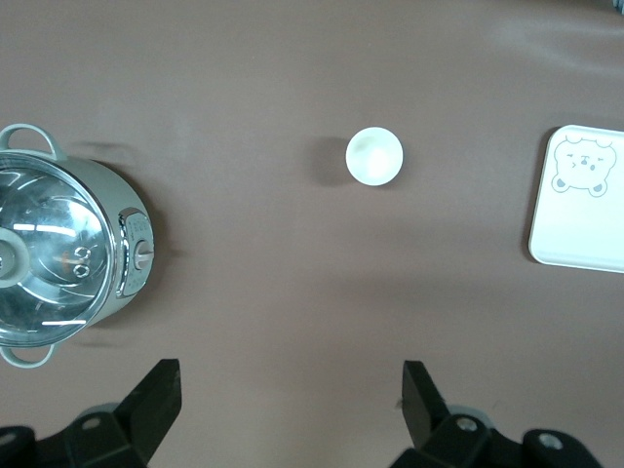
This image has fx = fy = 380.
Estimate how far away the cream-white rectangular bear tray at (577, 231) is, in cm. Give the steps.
Real size ≈ 22.2 cm
Opposite edges: (575, 266), (590, 127)
Size in the image = √((590 - 575)² + (266 - 127)²) = 140 px
Distance from the camera = focal length × real size / size in the image = 380 × 22.2 / 140 = 60.3 cm
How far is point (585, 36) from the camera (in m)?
0.578
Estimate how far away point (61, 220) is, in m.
0.536
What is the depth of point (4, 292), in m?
0.504
